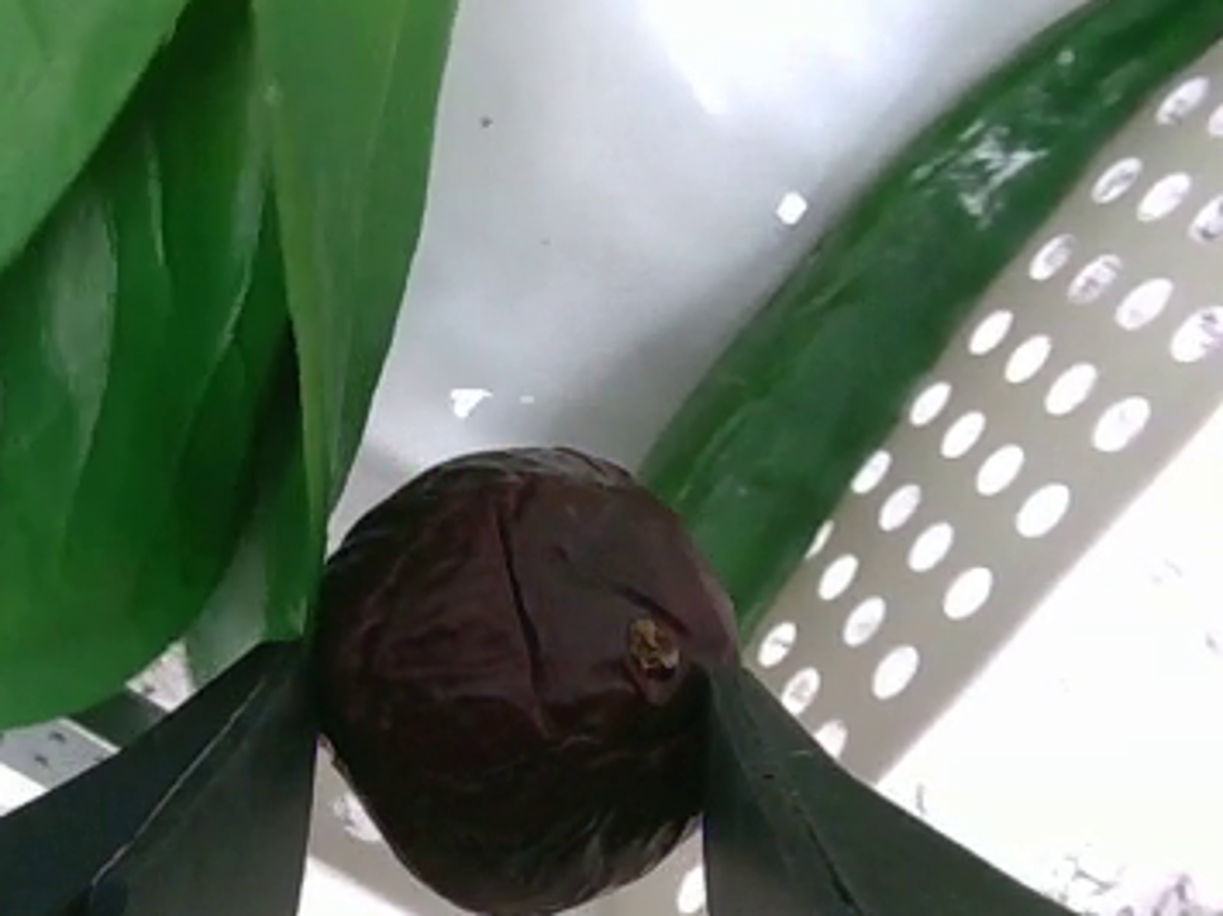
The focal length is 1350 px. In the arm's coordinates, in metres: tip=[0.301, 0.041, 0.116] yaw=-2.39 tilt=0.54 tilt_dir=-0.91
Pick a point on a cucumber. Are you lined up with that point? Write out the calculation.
Cucumber: at (766, 442)
Going straight down, the gripper lands at: (499, 699)
Offset right in the picture ≈ 0.043 m
Offset up in the picture ≈ 0.009 m
Picture right, in the arm's axes = (cos(yaw), sin(yaw)) = (cos(-2.39), sin(-2.39)) = (-0.731, -0.683)
Picture up, in the arm's axes = (-sin(yaw), cos(yaw)) = (0.683, -0.731)
Move = offset right * picture right + offset up * picture up = 0.043 * (-0.731, -0.683) + 0.009 * (0.683, -0.731) = (-0.025, -0.036) m
Goal = tip + move = (0.301, 0.041) + (-0.025, -0.036) = (0.276, 0.005) m
Length of the move = sqrt((-0.025)^2 + (-0.036)^2) = 0.044 m
Lined up (within 0.02 m)? 0.044 >= 0.02, so no
